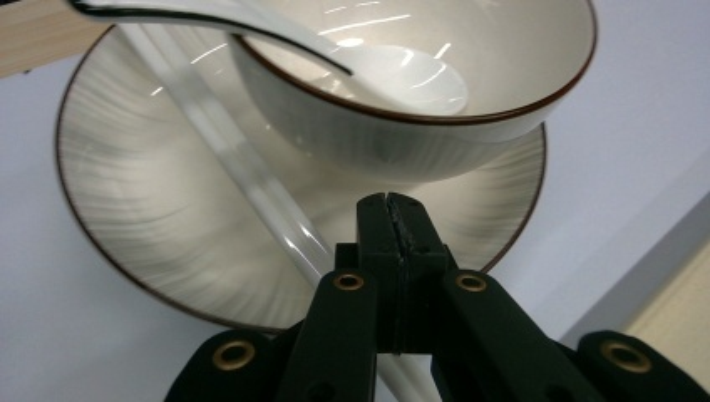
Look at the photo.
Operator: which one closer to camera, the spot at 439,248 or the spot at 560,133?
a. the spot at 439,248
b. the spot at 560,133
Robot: a.
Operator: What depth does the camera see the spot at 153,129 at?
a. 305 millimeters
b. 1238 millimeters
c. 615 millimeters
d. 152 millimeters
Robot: d.
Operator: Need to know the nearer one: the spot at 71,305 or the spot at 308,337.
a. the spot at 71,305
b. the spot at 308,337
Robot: b.
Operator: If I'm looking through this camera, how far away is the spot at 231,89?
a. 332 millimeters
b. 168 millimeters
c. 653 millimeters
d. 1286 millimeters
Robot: b.
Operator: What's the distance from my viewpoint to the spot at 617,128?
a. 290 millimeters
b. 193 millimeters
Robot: b.
